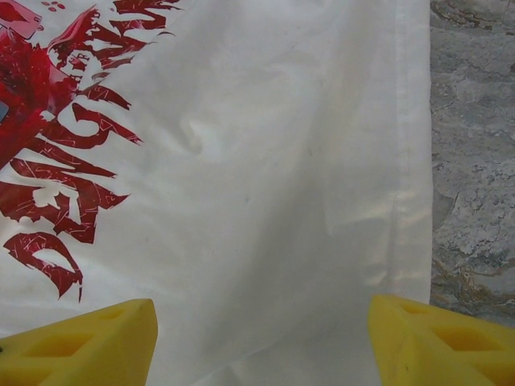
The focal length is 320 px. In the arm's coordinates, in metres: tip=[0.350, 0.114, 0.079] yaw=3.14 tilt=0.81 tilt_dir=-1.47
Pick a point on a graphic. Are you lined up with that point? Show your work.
Graphic: at (40, 84)
Going straight down, the gripper lands at: (275, 312)
Gap right in the image ≈ -0.151 m
Gap up in the image ≈ 0.145 m
Image right, in the arm's axes = (cos(yaw), sin(yaw)) = (cos(3.14), sin(3.14)) = (-1.000, 0.002)
Image up, in the arm's axes = (-sin(yaw), cos(yaw)) = (-0.002, -1.000)
Move = gap right * image right + gap up * image up = -0.151 * (-1.000, 0.002) + 0.145 * (-0.002, -1.000) = (0.151, -0.145) m
Target = tip + move = (0.350, 0.114) + (0.151, -0.145) = (0.501, -0.031) m
Length of the move = sqrt(0.151^2 + (-0.145)^2) = 0.209 m
Lined up (within 0.02 m)? 0.209 >= 0.02, so no
